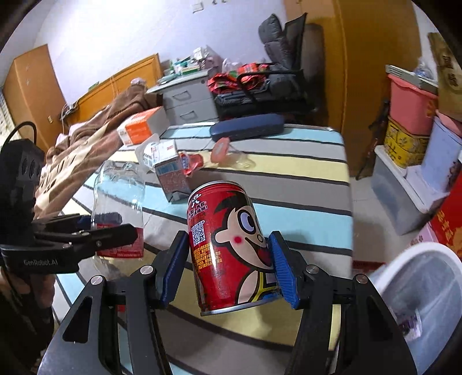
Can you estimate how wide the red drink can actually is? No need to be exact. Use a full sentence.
The true width of the red drink can is 0.04 metres.

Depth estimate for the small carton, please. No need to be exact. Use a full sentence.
From the lens, the small carton is about 0.22 metres away.

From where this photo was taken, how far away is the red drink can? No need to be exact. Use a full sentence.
The range from the camera to the red drink can is 0.09 metres.

